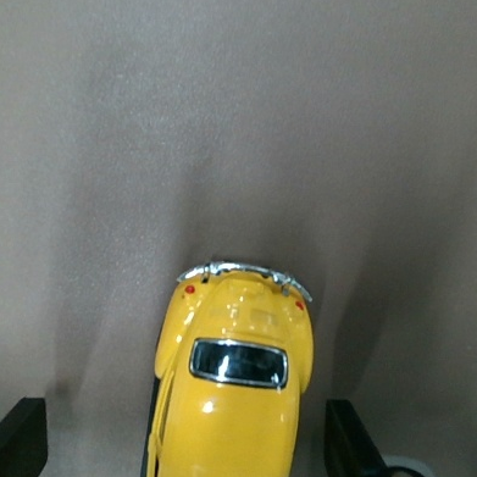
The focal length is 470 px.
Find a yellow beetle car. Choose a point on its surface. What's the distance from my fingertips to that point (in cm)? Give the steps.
Where the fingertips would meet: pixel (187, 411), depth: about 16.4 cm
Yellow beetle car: pixel (233, 361), depth: about 12.2 cm
Forward = object depth - fingertip depth = 12.2 - 16.4 = -4.2 cm
Right of the fingertips: about 1.5 cm
Down from the fingertips: about -2.9 cm
Straight-line distance = sqrt(forward^2 + right^2 + down^2) = sqrt((-4.2)^2 + 1.5^2 + (-2.9)^2) = 5.3 cm
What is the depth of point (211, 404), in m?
0.12
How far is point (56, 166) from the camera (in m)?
0.15
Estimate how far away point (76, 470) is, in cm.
15.6
